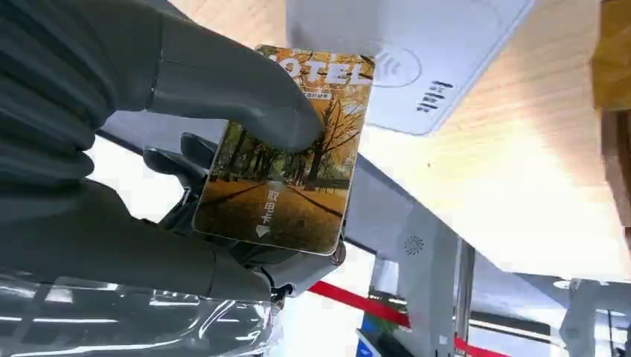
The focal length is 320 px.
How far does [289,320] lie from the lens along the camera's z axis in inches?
133.28

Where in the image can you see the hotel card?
(286, 156)

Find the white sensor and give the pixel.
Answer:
(417, 60)
